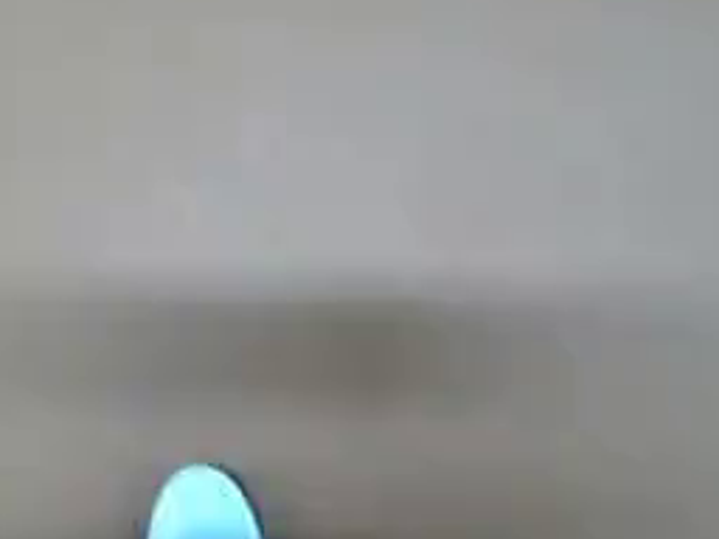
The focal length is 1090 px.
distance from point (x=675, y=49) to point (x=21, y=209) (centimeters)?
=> Estimated: 18.6 centimeters.
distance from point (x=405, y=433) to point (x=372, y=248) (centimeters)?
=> Estimated: 5.3 centimeters.
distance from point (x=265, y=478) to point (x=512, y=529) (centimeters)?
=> Estimated: 7.1 centimeters.
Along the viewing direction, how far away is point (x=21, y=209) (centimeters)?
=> About 30.4 centimeters from the camera.
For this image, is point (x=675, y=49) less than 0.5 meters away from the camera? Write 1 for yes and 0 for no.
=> 1
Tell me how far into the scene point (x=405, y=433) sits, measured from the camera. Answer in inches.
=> Roughly 12.1 inches.
